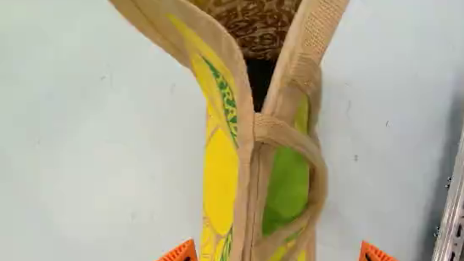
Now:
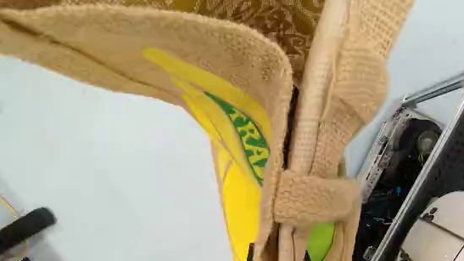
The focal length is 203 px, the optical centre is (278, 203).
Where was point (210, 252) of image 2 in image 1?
out of view
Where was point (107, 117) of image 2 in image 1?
[70, 168]
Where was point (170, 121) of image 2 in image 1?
[155, 156]
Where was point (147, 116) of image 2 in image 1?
[123, 156]
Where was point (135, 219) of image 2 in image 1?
out of view
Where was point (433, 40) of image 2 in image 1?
out of view
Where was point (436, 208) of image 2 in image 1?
out of view
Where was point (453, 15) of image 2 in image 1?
out of view
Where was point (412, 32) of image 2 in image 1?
out of view
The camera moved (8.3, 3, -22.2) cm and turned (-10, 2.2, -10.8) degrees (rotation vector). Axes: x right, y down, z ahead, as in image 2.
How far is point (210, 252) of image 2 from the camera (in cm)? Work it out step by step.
In image 1: out of view, so can't triangulate
Depth ~ 71.5 cm
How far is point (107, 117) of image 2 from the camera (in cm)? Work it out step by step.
In image 1: (70, 168)
Lens distortion: too large to triangulate
Depth ~ 61.2 cm
